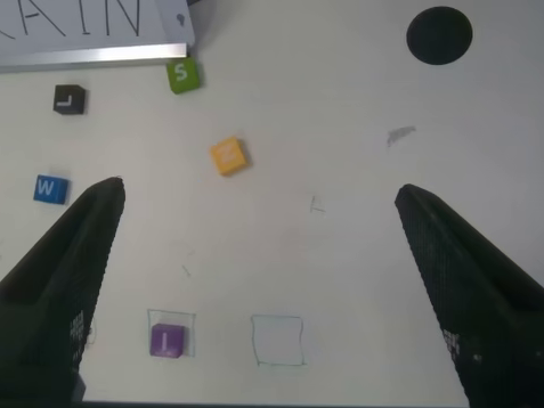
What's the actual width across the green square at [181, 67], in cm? ~3.0 centimetres
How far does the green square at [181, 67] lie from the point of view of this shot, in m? ~0.386 metres
